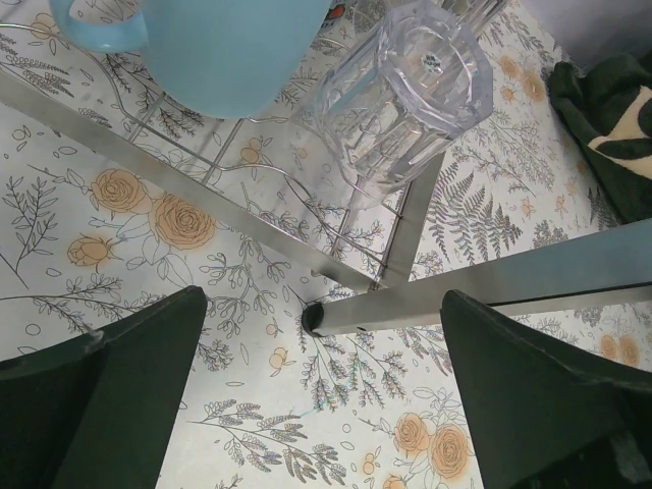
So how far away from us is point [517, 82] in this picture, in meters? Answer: 0.452 meters
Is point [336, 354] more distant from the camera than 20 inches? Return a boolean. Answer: False
